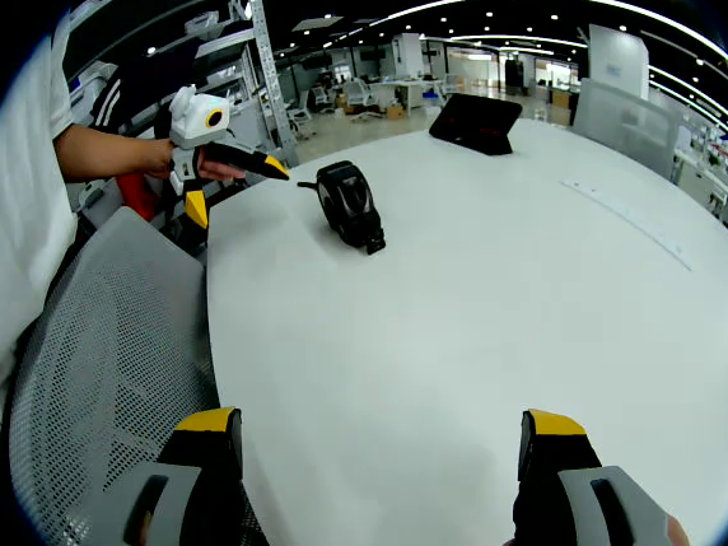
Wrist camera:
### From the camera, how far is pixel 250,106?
around 1004 millimetres

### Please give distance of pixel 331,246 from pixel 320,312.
around 96 millimetres

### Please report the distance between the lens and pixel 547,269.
around 219 millimetres

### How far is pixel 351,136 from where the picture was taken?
around 3206 millimetres

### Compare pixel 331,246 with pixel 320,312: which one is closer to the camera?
pixel 320,312

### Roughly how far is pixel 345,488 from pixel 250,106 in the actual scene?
around 1370 millimetres

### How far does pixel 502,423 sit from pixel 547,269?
around 160 millimetres

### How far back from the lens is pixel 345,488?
around 125 millimetres

